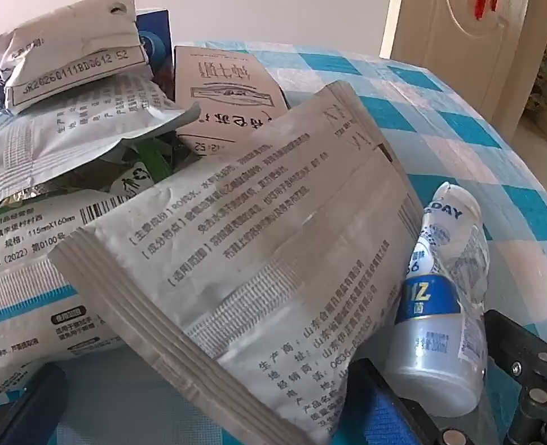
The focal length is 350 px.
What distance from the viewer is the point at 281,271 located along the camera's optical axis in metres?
0.08

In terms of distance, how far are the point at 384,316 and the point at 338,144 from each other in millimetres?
61

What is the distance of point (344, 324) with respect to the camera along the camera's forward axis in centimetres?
8.6

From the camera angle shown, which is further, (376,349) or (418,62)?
(418,62)

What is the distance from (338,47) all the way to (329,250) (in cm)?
142.7

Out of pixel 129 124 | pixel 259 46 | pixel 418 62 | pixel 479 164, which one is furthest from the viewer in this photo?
pixel 418 62

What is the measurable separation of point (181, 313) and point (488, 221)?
0.20 m

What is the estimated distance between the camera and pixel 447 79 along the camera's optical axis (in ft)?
3.54

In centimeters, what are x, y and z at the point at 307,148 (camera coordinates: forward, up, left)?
(11.1, 2.4, -1.2)

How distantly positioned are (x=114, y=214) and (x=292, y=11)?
136.9cm

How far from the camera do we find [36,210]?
0.08 m

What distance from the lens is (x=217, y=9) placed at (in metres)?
1.12

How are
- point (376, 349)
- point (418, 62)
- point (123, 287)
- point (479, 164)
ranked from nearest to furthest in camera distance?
point (123, 287) < point (376, 349) < point (479, 164) < point (418, 62)

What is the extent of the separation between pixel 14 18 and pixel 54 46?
146.3 centimetres

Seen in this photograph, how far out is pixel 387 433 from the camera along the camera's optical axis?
76mm

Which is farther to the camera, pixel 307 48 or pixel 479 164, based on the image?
pixel 307 48

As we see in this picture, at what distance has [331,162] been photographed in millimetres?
114

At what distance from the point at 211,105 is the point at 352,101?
6.3 cm

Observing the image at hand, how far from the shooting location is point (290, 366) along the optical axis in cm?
7.7

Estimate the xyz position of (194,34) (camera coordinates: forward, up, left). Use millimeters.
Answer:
(1176, 737, 264)

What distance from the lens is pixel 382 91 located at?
31.0cm

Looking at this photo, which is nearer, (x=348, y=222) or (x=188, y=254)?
(x=188, y=254)

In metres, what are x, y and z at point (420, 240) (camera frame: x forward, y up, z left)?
(0.120, -0.005, -0.055)
